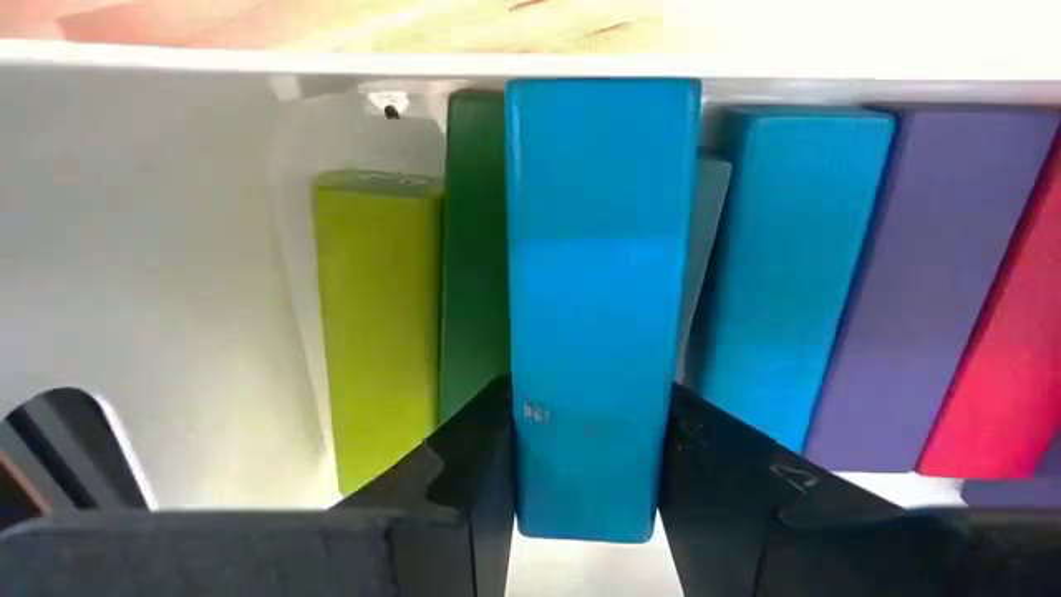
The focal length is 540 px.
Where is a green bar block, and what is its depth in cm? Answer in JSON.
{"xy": [377, 208], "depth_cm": 10.0}
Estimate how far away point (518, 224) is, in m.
0.073
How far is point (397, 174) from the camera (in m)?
0.110
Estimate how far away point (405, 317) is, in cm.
10.7
